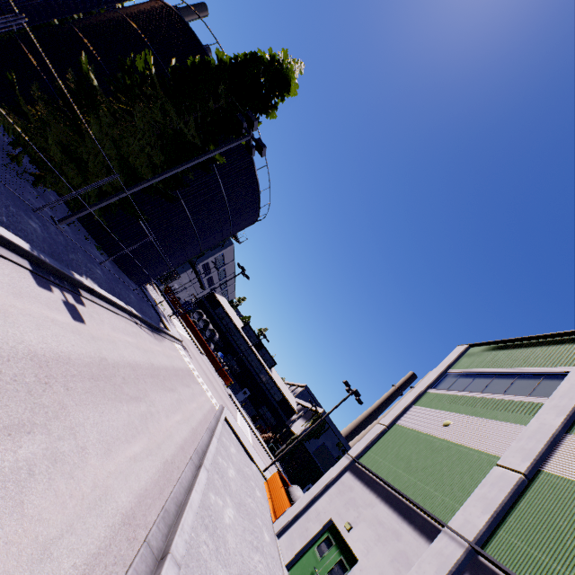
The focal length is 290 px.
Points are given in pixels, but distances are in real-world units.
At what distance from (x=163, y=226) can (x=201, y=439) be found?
14.5m

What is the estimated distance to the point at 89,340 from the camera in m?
8.07

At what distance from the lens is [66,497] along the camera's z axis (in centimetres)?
401

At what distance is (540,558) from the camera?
6.41 m

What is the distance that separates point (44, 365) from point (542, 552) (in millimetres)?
11319

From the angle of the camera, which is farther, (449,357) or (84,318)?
(449,357)

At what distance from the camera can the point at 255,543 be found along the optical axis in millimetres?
10359

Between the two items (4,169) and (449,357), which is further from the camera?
(449,357)

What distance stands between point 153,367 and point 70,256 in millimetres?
5766

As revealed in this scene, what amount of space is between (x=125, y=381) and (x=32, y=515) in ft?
18.4

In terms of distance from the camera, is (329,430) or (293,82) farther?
(329,430)

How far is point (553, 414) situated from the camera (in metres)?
9.26

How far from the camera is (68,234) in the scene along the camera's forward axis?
13.0 metres

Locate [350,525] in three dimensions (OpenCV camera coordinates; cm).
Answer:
(244, 916, 1108)

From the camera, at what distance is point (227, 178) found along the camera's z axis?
69.8 feet

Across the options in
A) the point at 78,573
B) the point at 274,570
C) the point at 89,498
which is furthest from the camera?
the point at 274,570

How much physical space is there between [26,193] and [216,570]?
13820mm

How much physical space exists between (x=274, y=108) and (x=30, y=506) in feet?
62.9

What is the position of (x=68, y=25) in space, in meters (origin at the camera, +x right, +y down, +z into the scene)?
(-13.57, -16.24, 17.83)

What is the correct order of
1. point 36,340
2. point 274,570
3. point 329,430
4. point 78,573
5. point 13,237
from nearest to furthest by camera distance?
1. point 78,573
2. point 36,340
3. point 13,237
4. point 274,570
5. point 329,430

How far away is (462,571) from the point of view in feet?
23.6

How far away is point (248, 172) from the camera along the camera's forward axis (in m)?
22.1

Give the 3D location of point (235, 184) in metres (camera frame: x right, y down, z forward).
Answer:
(-3.95, -7.87, 22.00)
